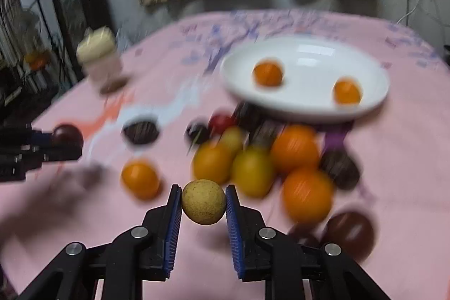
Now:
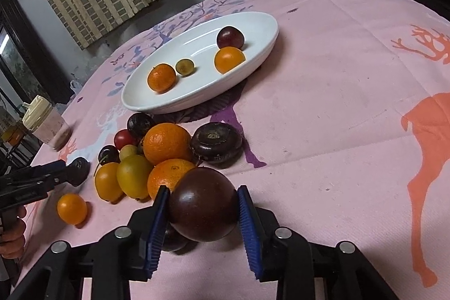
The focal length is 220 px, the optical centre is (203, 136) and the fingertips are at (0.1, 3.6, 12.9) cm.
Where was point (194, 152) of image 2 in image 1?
[329, 175]
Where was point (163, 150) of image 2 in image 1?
[298, 160]
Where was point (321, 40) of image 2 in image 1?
[412, 109]
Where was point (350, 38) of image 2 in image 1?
[433, 118]
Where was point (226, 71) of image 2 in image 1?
[343, 103]
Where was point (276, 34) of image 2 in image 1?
[387, 91]
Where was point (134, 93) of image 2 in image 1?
[232, 76]
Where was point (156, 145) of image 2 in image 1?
[293, 153]
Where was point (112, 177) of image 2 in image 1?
[221, 163]
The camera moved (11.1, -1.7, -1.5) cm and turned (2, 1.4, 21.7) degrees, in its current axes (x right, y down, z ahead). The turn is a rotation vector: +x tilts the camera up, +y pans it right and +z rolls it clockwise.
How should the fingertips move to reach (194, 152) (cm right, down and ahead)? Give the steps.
Same point in image 1: (329, 175)
Lens distortion: too large to triangulate
Depth by eye ≈ 17.8 cm
Right of the camera = (x - centre x) * depth / focal length = (194 - 203) * 17.8 / 220 = -0.7 cm
Down from the camera = (y - centre y) * depth / focal length = (152 - 136) * 17.8 / 220 = 1.3 cm
Offset = (right, down, depth) - fingertips = (-0.7, 1.3, 17.8) - (0.1, 3.6, 12.9) = (-0.8, -2.3, 4.9) cm
Is that point where the fingertips would close? no
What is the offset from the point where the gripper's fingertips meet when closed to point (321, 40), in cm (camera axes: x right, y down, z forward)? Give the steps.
Same point in image 1: (412, 109)
Lens distortion: too large to triangulate
Depth by eye ≈ 23.1 cm
Right of the camera ≈ 14.9 cm
Down from the camera ≈ -12.2 cm
Offset = (right, down, depth) - fingertips = (14.9, -12.2, 23.1) - (0.1, 3.6, 12.9) = (14.8, -15.8, 10.2) cm
Is that point where the fingertips would close? no
